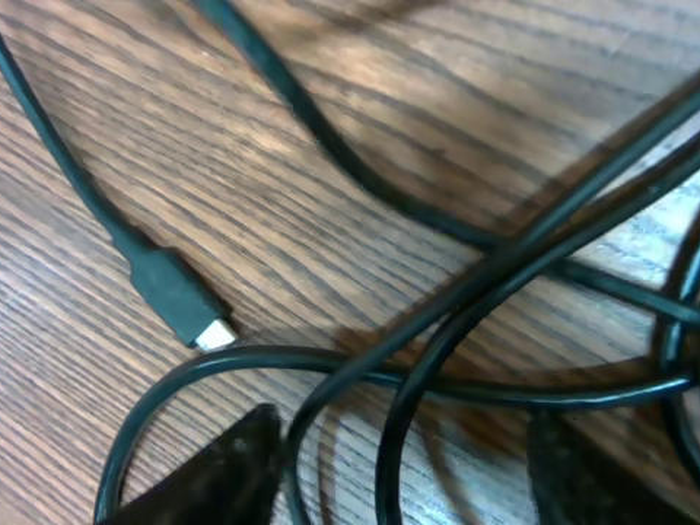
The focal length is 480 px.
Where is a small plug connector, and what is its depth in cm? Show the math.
Position in the image: (171, 286)
Edges: (139, 251), (223, 345)
Apparent size = √((223 − 139)² + (345 − 251)²) = 126 px
Physical size ≈ 3.2 cm
Depth = focal length × physical size / apparent size = 480 × 3.2 / 126 = 12.2 cm
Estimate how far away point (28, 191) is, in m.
0.13
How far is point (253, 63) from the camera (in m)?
0.11
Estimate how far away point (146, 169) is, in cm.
12.1
